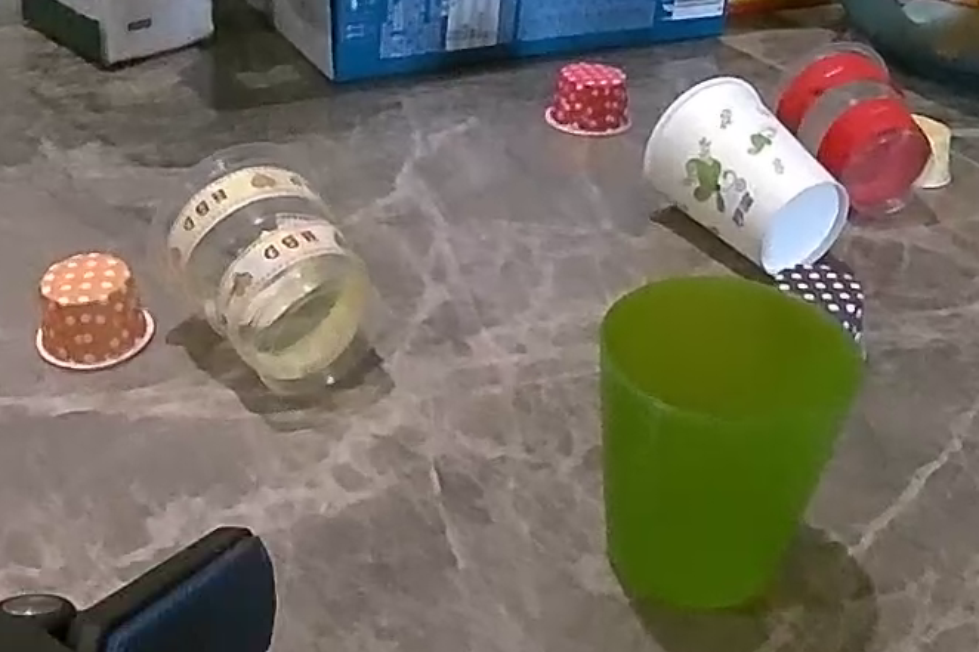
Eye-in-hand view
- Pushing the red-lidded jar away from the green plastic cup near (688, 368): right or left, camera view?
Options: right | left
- right
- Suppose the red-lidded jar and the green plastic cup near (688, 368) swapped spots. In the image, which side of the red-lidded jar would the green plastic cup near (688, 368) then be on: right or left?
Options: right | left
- right
